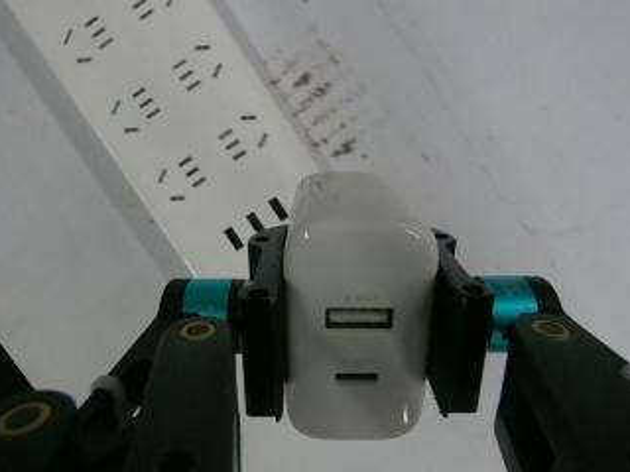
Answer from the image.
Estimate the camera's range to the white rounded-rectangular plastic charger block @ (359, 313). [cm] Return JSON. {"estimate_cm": 8.6}
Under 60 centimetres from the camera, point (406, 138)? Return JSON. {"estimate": true}
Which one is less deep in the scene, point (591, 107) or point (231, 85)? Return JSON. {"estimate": "point (231, 85)"}
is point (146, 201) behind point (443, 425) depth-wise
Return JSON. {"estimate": false}
